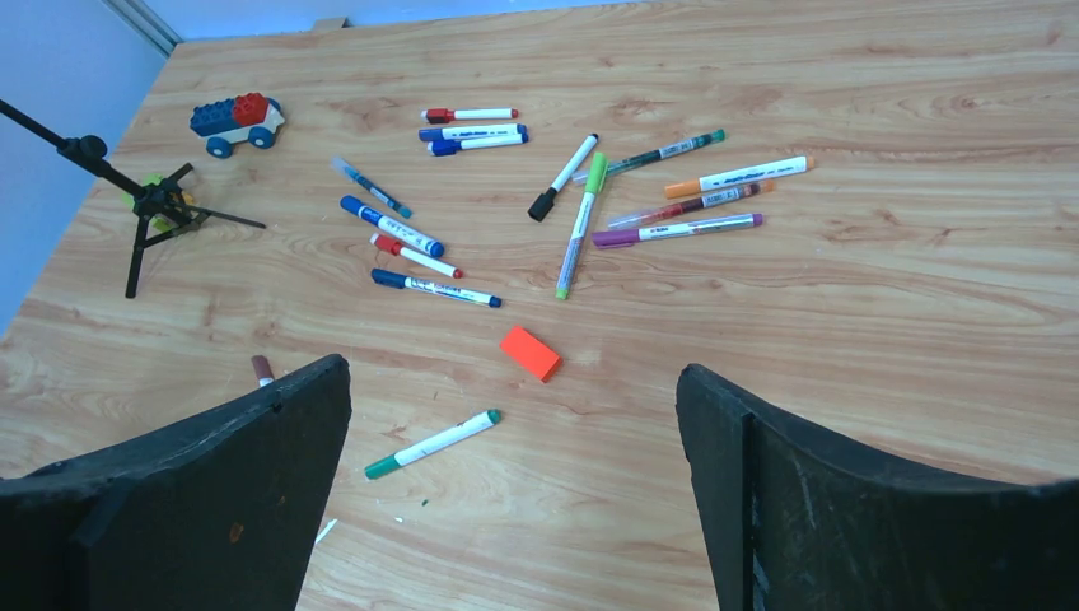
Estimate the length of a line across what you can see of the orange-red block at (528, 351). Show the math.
True size ≈ 5.2 cm
Edges: (507, 334), (554, 371)
Size in pixels = sqrt((554 - 507)^2 + (371 - 334)^2) = 60 px
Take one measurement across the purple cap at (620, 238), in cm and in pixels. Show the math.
True size ≈ 3.9 cm
Edges: (593, 241), (639, 236)
Size in pixels = sqrt((639 - 593)^2 + (241 - 236)^2) = 46 px
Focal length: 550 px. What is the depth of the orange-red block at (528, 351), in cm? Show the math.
Depth = focal length * true size / size in pixels = 550 * 5.2 / 60 = 47.7 cm
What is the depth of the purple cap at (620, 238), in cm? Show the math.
Depth = focal length * true size / size in pixels = 550 * 3.9 / 46 = 46.6 cm
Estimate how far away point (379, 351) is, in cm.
50.7
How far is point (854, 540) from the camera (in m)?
0.067
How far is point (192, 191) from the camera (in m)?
0.687
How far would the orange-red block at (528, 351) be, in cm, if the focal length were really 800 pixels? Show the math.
Depth = focal length * true size / size in pixels = 800 * 5.2 / 60 = 69.3 cm
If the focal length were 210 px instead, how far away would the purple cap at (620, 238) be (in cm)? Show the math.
Depth = focal length * true size / size in pixels = 210 * 3.9 / 46 = 17.8 cm
